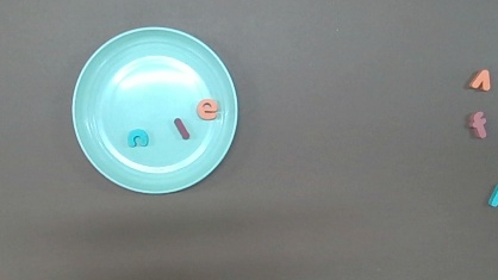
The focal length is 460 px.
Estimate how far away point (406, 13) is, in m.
0.559
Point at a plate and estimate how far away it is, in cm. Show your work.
Position in the image: (145, 131)
Opposite edges: (154, 28), (154, 193)
Apparent size = 193 - 28 = 165 px
Real size ≈ 19.8 cm
Distance from the camera = focal length × real size / apparent size = 460 × 19.8 / 165 = 55.2 cm
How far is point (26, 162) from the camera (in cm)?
58.5
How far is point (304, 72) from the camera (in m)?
0.569
